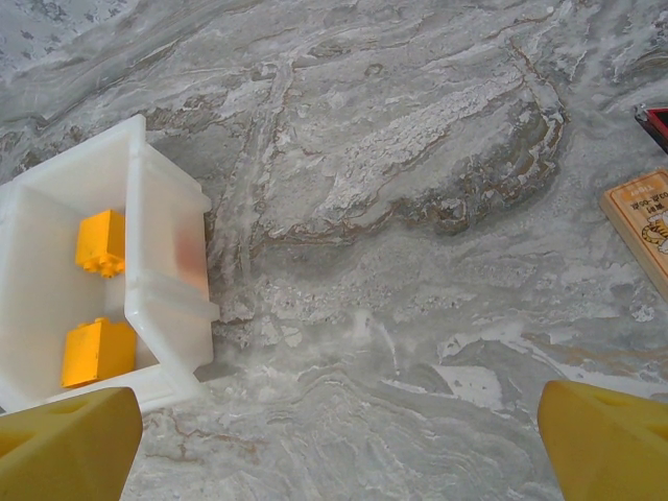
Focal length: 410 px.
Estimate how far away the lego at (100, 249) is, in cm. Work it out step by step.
True size ≈ 4.9 cm
Opposite edges: (100, 213), (100, 275)
Apparent size = 275 − 213 = 62 px
Depth = focal length × true size ÷ apparent size = 410 × 4.9 ÷ 62 = 32.4 cm
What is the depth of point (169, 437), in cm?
26.6
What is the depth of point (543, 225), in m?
0.225
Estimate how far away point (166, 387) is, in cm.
23.8
